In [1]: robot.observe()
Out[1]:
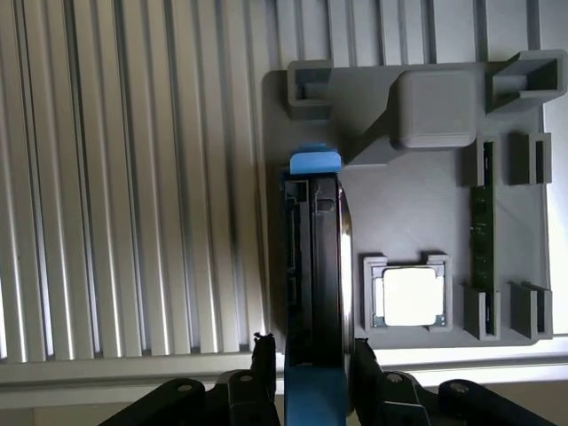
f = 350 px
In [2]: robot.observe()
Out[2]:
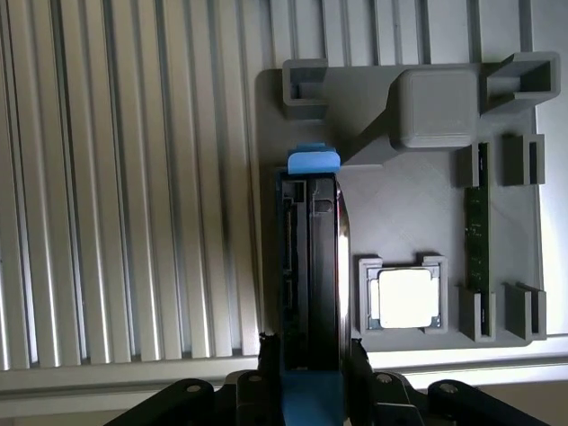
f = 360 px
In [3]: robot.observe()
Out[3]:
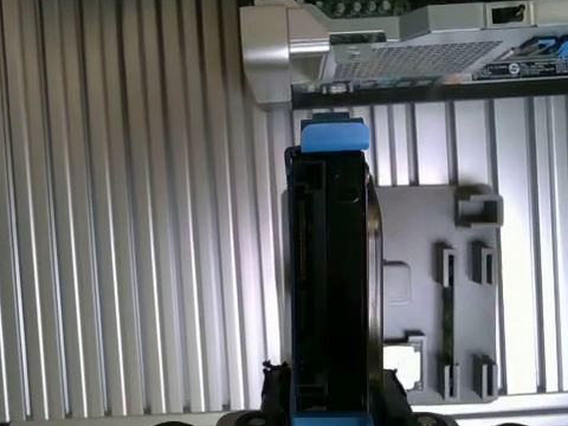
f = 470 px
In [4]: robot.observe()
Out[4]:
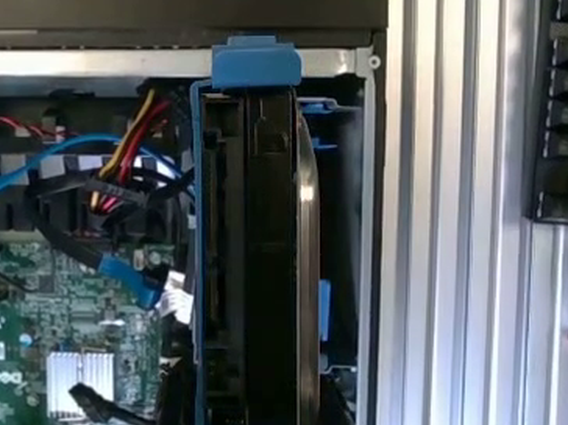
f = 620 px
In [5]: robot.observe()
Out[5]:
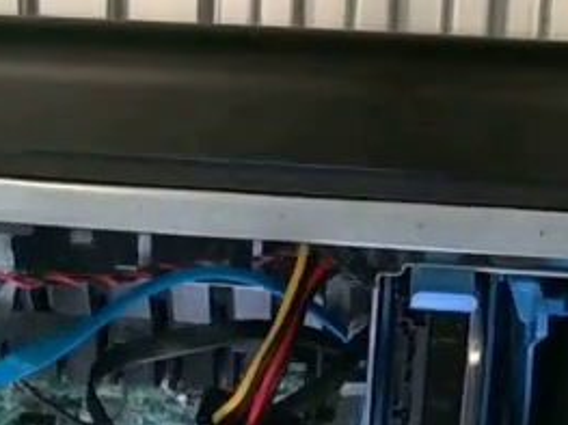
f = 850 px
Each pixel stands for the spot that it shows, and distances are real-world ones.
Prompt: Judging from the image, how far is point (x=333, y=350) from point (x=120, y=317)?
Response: about 75 millimetres

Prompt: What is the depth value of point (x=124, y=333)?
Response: about 295 millimetres

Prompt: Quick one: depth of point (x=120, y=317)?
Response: about 292 millimetres

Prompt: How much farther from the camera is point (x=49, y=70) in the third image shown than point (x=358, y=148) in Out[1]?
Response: 245 millimetres

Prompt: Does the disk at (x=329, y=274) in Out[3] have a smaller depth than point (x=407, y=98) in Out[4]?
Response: yes

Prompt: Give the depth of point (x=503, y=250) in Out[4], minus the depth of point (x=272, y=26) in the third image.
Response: 155 millimetres

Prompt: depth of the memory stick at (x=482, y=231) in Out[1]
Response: about 250 millimetres

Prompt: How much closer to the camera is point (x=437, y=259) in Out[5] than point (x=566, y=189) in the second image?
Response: 56 millimetres

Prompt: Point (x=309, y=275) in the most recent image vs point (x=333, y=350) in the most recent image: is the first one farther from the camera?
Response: no

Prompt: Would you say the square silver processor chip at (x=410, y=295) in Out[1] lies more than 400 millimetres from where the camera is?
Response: no

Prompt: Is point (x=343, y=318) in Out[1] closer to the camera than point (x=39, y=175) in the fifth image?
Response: yes

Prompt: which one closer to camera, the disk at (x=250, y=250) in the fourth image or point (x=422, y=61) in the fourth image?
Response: the disk at (x=250, y=250) in the fourth image

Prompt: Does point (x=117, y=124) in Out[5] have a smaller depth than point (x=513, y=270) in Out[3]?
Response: yes

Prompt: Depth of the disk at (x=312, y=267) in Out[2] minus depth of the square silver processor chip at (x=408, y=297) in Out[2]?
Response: about -137 millimetres

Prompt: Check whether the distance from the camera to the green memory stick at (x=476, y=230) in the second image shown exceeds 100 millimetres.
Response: yes

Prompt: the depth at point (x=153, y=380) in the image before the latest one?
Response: about 411 millimetres

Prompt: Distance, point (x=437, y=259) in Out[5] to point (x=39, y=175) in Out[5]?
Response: about 100 millimetres

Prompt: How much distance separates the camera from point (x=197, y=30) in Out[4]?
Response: about 235 millimetres

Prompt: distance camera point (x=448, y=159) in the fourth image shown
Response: about 428 millimetres

